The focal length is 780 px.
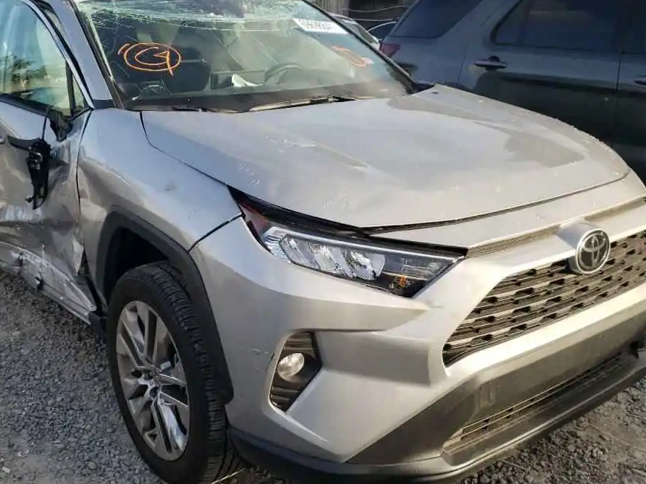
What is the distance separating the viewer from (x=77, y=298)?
3259 millimetres

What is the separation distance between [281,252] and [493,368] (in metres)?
0.70

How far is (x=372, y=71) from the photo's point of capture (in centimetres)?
378

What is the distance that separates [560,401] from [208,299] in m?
1.20

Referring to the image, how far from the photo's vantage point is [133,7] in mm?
3462

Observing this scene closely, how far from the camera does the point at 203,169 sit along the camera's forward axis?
2.48 meters

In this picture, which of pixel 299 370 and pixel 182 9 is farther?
pixel 182 9

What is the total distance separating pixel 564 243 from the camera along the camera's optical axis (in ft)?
7.95

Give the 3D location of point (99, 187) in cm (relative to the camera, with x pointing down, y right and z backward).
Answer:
(-20, -82, -283)

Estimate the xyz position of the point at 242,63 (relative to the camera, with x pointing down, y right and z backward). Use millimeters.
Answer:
(-784, -352, -3413)

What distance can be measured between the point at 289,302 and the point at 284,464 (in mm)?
506

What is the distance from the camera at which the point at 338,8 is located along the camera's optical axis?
87.9 ft

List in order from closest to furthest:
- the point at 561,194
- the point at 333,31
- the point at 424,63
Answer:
the point at 561,194 < the point at 333,31 < the point at 424,63

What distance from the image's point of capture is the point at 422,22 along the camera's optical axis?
6.38 meters

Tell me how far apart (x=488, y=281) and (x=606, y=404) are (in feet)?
4.89

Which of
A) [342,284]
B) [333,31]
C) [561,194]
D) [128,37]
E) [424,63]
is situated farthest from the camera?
[424,63]

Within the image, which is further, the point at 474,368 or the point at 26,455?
the point at 26,455

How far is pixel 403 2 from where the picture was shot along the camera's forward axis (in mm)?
26720

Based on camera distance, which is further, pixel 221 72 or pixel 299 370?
pixel 221 72

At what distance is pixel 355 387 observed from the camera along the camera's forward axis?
7.14 ft

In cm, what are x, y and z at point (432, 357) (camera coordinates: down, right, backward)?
(32, 30, -217)

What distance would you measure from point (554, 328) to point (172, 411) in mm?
1293

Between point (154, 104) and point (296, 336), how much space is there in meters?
1.28
